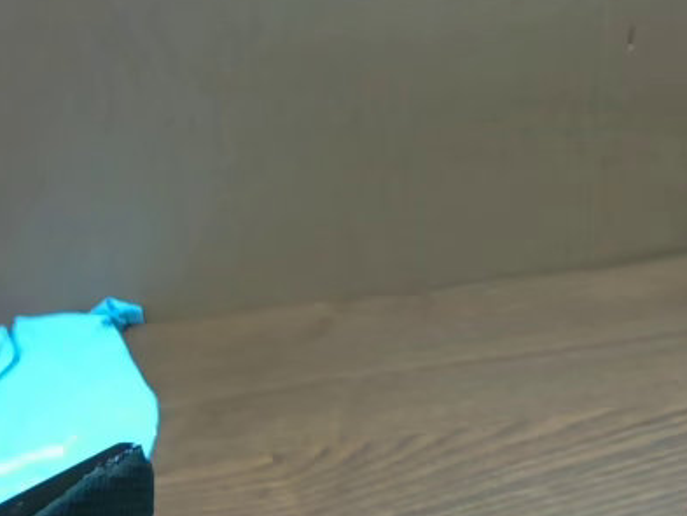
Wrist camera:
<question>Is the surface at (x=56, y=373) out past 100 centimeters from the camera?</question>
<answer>no</answer>
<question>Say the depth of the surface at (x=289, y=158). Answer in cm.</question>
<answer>57.6</answer>
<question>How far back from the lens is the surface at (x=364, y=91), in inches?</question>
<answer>21.5</answer>
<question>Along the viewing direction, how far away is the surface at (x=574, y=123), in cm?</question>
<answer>55.3</answer>
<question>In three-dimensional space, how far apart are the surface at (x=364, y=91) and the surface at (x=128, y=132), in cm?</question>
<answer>22.5</answer>
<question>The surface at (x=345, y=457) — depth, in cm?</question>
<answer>39.3</answer>
